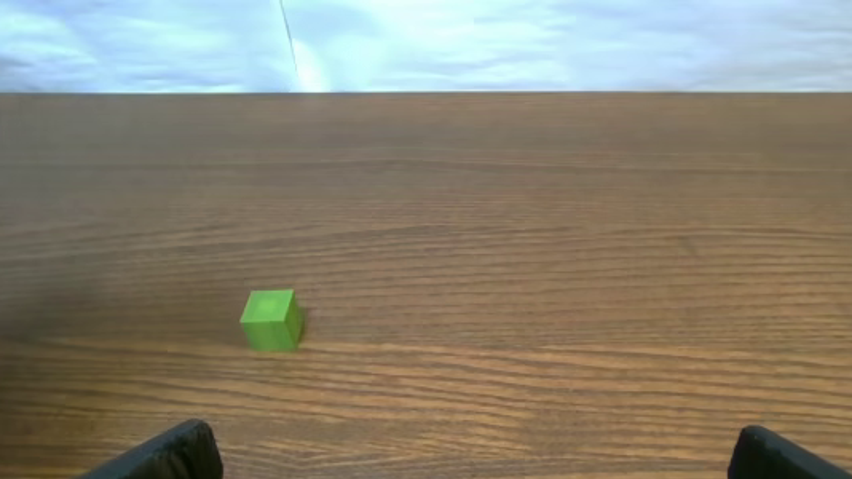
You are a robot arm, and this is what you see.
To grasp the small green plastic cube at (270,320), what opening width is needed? about 1.4in
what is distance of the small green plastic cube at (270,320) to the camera about 12.1in
